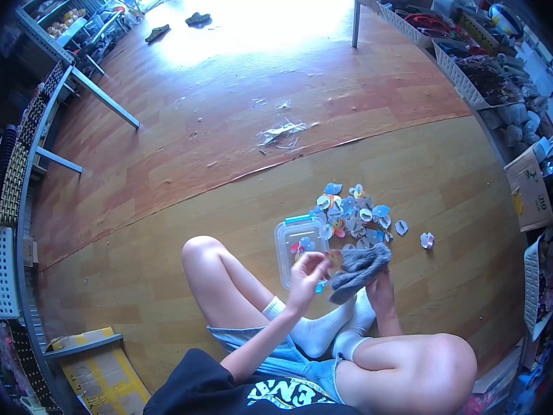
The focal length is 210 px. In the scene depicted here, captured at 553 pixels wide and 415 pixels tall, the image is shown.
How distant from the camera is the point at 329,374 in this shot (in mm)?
323

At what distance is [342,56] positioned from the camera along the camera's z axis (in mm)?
735

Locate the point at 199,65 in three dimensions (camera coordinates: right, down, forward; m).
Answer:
(-0.385, -0.727, 0.851)

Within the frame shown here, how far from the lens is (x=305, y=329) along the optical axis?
0.491 meters

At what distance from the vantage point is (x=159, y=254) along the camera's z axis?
655 millimetres

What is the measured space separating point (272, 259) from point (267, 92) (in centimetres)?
61.6

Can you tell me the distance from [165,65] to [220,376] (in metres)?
1.385

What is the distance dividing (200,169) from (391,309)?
706 millimetres

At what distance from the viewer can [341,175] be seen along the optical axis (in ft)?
2.041

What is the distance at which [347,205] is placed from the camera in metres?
0.585

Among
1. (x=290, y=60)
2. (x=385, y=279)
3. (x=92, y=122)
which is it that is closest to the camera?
(x=385, y=279)

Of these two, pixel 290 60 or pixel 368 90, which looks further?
pixel 290 60

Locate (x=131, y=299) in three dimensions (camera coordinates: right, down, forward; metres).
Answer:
(-0.569, 0.360, 0.634)

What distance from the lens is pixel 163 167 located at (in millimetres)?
737

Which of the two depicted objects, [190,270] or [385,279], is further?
[190,270]

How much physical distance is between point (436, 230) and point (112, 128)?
156.6cm

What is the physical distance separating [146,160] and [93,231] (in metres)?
0.455

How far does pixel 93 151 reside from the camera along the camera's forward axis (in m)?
0.867

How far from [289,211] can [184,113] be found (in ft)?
2.033

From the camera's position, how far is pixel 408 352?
7.04 inches

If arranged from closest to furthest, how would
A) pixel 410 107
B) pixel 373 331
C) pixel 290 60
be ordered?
1. pixel 373 331
2. pixel 410 107
3. pixel 290 60

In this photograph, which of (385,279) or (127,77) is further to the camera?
(127,77)

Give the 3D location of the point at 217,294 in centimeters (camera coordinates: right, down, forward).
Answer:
(-14.1, 20.9, 46.8)
